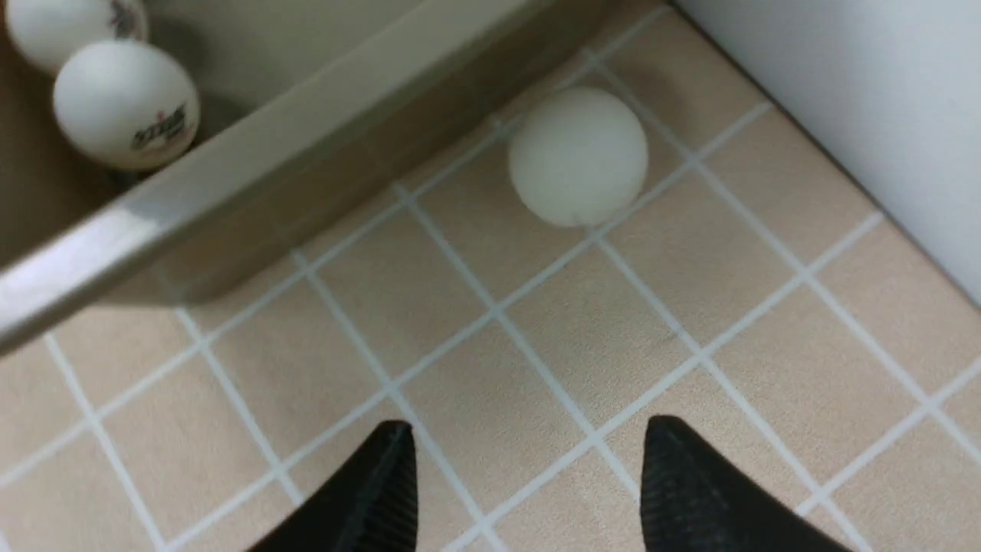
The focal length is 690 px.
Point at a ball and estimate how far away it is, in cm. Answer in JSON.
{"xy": [577, 148], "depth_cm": 19.0}
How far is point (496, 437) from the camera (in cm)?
19.6
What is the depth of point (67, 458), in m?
0.205
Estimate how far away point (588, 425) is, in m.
0.195
